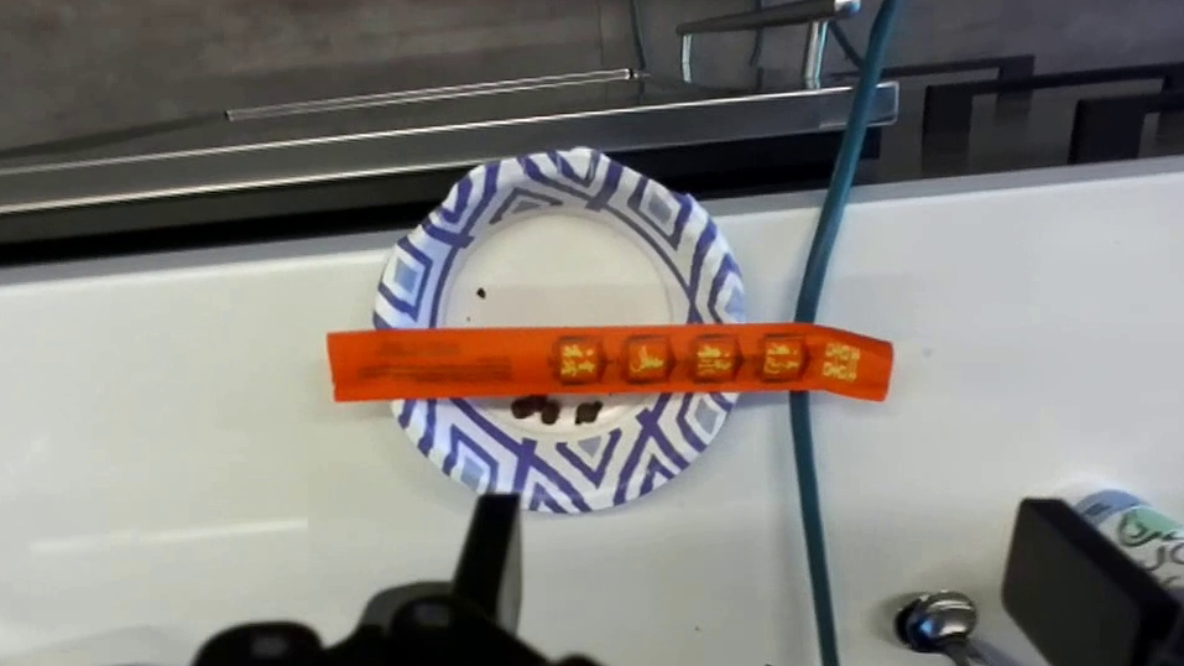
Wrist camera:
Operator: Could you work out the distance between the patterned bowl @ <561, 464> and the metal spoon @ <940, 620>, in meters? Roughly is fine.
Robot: 0.21 meters
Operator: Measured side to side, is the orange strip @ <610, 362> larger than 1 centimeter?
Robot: yep
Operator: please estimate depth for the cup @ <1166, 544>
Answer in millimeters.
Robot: 380 millimeters
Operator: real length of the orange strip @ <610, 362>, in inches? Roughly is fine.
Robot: 9 inches
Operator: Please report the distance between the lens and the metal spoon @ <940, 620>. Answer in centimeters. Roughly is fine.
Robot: 45 centimeters
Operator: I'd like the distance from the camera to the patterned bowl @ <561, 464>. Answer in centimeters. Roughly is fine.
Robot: 40 centimeters
